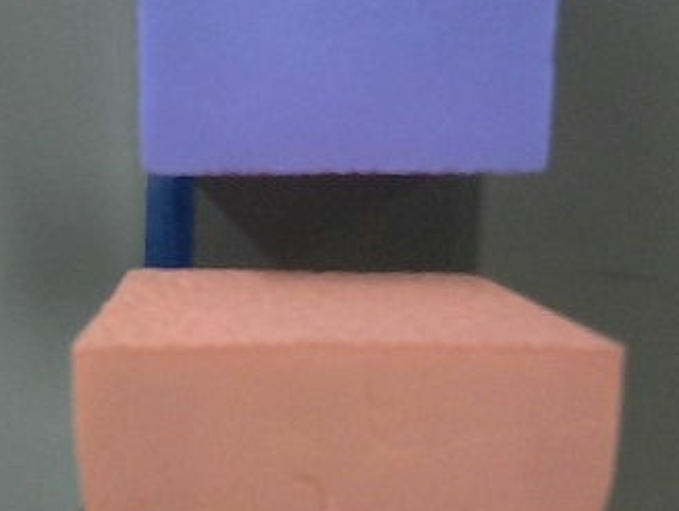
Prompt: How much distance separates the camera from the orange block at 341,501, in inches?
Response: 4.3 inches

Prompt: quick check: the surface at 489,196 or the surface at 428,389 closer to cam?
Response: the surface at 428,389

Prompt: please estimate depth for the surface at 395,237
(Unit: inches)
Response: 8.2 inches

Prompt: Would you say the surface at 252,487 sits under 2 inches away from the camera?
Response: nope

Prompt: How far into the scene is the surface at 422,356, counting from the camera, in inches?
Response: 4.3 inches

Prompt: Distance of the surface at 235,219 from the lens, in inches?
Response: 8.0 inches

